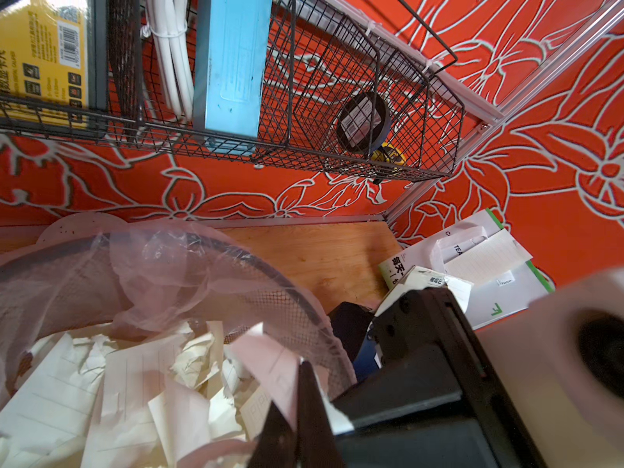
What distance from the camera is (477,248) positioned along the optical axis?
581mm

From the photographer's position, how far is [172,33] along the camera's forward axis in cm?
17.4

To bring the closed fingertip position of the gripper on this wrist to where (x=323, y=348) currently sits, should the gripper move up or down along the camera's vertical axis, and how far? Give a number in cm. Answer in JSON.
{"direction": "down", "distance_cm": 3.0}

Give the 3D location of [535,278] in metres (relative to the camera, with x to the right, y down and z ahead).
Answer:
(0.416, 0.078, 0.521)

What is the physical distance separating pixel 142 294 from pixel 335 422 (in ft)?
0.498

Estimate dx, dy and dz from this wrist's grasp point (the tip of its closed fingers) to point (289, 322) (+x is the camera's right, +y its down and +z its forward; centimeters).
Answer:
(-1.2, 1.5, 10.6)

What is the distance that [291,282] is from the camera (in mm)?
206

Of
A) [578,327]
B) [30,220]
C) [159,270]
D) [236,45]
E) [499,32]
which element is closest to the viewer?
[578,327]

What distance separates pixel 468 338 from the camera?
0.126 m

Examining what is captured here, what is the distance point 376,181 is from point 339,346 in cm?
27.6

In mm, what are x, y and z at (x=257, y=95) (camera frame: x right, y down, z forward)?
(-49, -115, 226)

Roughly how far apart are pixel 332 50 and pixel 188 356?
1.264ft

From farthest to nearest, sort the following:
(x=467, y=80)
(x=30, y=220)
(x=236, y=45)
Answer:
(x=467, y=80), (x=30, y=220), (x=236, y=45)

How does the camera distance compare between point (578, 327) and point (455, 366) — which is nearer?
point (578, 327)

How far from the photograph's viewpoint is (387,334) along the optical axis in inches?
6.20

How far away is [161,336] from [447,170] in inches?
33.04

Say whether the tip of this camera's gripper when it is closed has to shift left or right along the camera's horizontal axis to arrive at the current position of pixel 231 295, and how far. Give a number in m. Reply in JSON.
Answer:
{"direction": "left", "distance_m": 0.054}

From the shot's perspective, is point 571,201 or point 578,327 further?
point 571,201

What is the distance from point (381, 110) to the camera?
36.3 centimetres

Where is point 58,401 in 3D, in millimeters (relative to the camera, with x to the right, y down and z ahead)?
(-157, 97, 155)

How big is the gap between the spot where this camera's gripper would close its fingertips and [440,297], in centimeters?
8.2

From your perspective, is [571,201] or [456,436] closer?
[456,436]

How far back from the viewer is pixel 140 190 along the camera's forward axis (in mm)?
408

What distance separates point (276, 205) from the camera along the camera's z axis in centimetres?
61.2

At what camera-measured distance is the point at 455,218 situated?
2.655 ft

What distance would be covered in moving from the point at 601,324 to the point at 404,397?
0.061 meters

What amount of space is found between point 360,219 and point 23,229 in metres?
0.761
